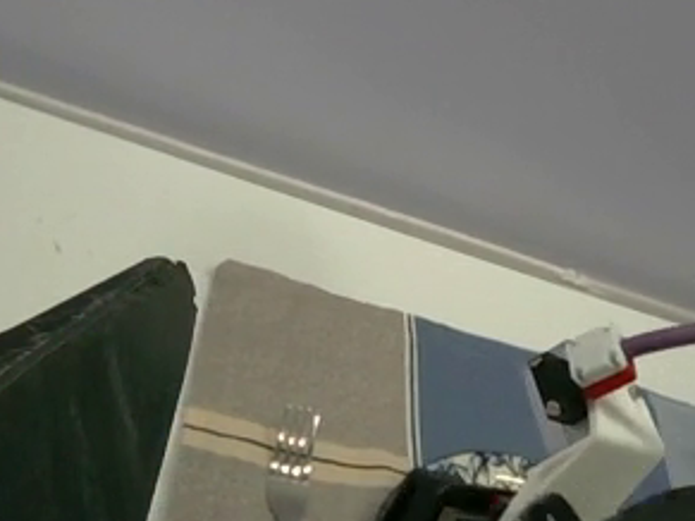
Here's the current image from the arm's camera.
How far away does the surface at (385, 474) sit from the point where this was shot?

Approx. 59.3 cm.

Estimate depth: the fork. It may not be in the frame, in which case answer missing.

Approx. 57.8 cm.

